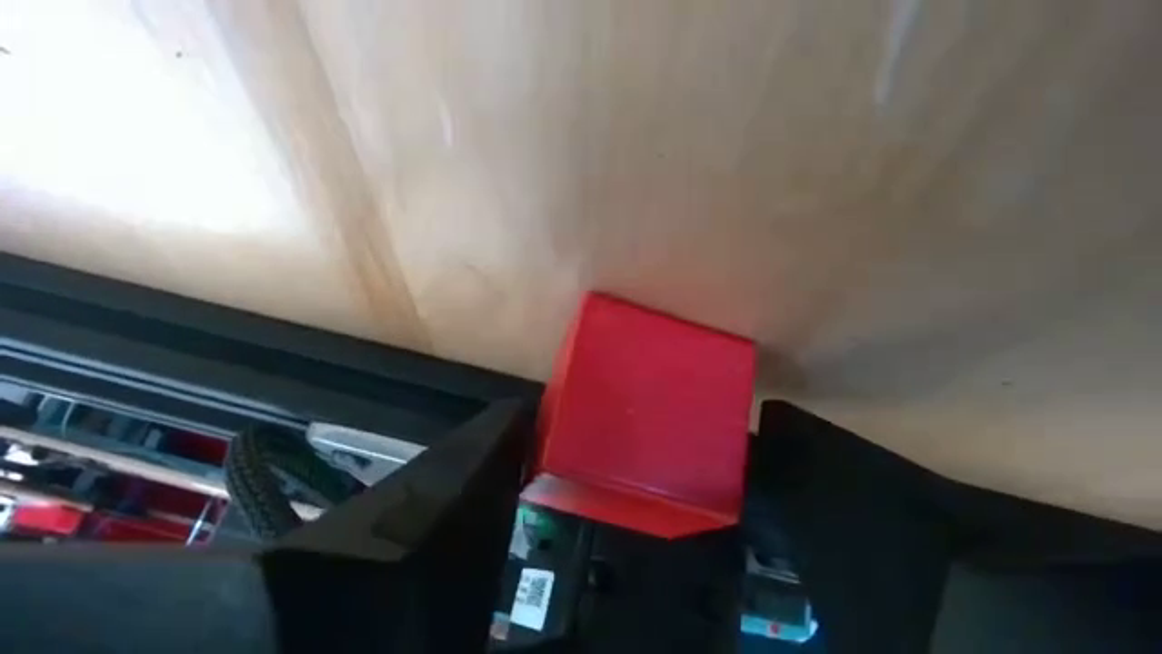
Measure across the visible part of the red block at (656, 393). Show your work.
True span ≈ 3.4 cm
Edge pixels: (623, 525), (676, 319)
Span in pixels = √((676 − 623)² + (525 − 319)²) = 213 px
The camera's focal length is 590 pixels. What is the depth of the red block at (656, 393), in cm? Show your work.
Depth = focal length × true span / span in pixels = 590 × 3.4 / 213 = 9.4 cm
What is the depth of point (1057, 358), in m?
0.08
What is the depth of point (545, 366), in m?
0.13
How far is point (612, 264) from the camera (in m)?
0.09
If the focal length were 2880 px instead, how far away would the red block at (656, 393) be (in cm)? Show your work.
Depth = focal length × true span / span in pixels = 2880 × 3.4 / 213 = 46.0 cm
